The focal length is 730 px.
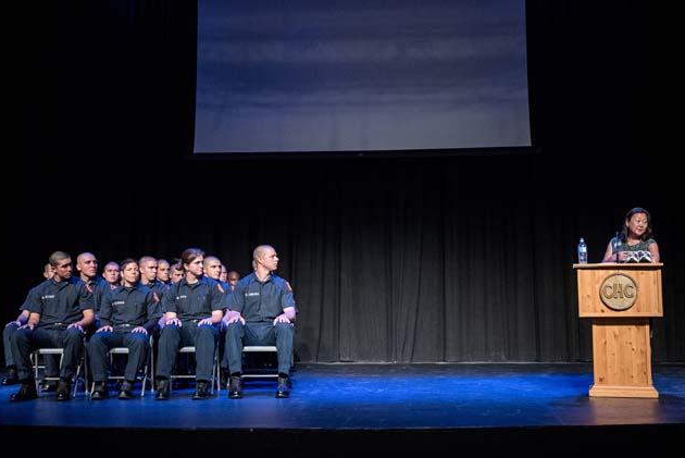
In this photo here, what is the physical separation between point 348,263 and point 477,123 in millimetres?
2082

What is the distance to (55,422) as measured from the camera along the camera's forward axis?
13.9 feet

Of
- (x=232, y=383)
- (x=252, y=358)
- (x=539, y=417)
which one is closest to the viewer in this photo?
(x=539, y=417)

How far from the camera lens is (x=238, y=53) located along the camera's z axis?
8046 mm

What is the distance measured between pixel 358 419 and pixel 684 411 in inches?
76.9

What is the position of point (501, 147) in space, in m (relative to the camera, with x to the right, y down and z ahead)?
(1.68, -0.86, 7.65)

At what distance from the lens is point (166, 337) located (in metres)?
5.33

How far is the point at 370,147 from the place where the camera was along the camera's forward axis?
25.5 feet

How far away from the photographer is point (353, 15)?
7.87 m

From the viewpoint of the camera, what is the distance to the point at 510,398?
505 centimetres

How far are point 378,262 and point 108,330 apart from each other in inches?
134

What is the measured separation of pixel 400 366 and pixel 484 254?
1.56 metres

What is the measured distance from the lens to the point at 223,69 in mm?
8060

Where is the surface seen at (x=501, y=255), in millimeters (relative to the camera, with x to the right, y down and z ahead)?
(1752, 287, 8018)

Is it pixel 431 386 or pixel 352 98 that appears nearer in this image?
pixel 431 386

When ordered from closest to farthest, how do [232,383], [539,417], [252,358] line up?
[539,417]
[232,383]
[252,358]

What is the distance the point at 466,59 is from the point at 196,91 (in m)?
3.01

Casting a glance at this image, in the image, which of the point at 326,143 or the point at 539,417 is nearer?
the point at 539,417

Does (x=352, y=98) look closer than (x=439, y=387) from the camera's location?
No

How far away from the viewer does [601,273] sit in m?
4.99

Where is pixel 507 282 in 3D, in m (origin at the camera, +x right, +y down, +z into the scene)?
(1.80, 0.58, 7.98)

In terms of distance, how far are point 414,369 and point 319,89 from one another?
312 cm

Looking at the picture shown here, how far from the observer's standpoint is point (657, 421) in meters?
3.99
